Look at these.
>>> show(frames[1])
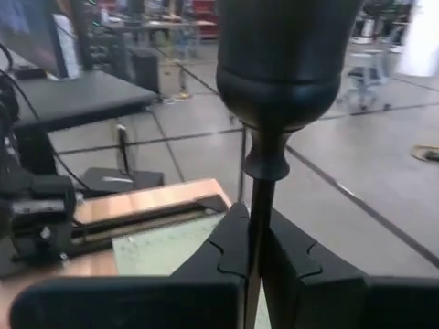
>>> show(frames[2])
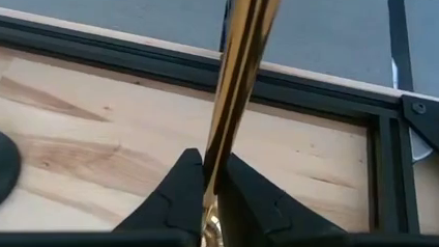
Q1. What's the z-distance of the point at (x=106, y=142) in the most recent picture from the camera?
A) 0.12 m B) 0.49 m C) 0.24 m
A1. C

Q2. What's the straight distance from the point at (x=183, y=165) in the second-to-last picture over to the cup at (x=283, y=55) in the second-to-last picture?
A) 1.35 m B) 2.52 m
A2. B

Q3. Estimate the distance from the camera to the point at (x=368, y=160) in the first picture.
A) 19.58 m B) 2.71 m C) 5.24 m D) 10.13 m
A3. B

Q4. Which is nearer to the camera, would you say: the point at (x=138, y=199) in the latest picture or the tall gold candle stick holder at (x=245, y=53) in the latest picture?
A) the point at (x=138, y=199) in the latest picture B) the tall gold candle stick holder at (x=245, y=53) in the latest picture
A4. B

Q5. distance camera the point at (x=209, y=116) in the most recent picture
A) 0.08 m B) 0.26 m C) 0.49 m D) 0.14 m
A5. B

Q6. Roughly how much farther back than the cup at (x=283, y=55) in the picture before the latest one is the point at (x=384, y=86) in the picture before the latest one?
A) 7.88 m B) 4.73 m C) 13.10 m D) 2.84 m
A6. B

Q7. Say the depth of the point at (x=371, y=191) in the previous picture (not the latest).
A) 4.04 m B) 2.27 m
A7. B

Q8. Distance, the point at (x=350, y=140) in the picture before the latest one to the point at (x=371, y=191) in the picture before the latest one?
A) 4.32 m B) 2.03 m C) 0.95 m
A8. C

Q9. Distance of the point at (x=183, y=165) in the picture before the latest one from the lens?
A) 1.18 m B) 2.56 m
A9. B

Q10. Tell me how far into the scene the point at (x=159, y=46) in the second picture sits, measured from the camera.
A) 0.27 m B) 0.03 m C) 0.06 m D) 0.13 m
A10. A

